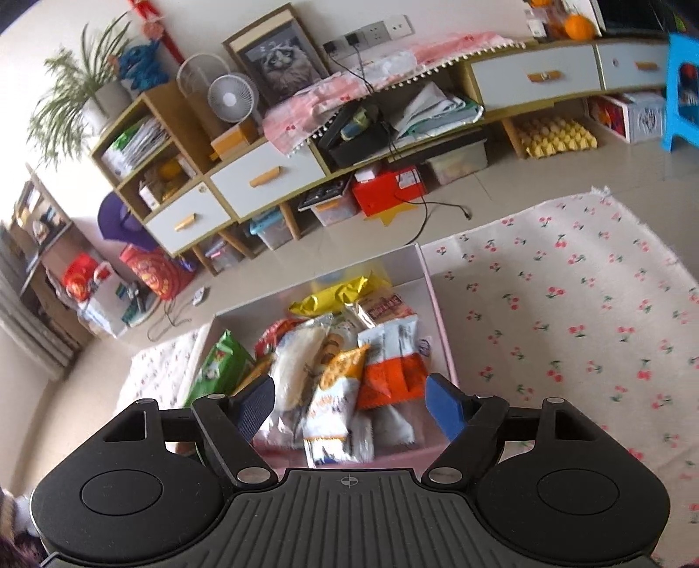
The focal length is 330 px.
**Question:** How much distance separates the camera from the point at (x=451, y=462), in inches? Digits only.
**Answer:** 2.4

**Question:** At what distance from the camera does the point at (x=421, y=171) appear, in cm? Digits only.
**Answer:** 103.0

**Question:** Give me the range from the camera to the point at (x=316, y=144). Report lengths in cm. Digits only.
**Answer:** 93.0

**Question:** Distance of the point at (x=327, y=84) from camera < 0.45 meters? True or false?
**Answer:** False

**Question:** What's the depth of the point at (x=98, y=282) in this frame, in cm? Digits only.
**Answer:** 135.8

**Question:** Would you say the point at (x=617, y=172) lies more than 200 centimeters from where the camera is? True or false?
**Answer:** False

